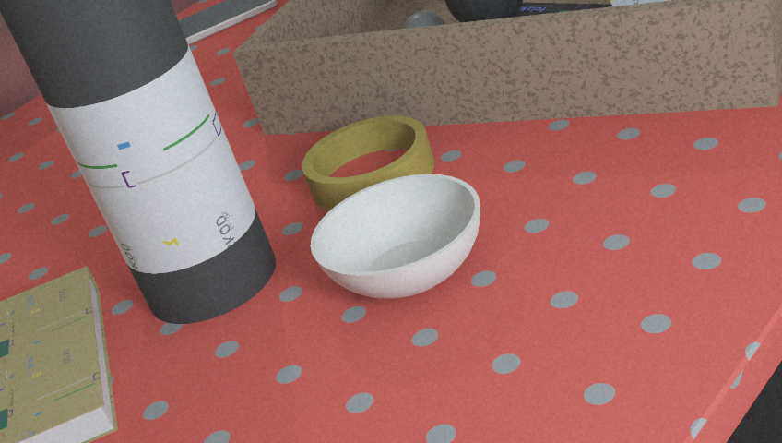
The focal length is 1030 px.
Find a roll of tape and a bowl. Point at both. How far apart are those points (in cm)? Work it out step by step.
Roll of tape: pixel (361, 145), depth ≈ 76.7 cm
Bowl: pixel (398, 235), depth ≈ 64.8 cm
Offset in the image plane ≈ 7.1 cm
Depth offset = 76.7 - 64.8 = 11.9 cm
Total distance = √(offset in the image plane² + depth offset²) = √(7.1² + 11.9²) = 13.9 cm
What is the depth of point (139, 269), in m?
0.633
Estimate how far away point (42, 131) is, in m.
1.004
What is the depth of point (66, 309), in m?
0.662
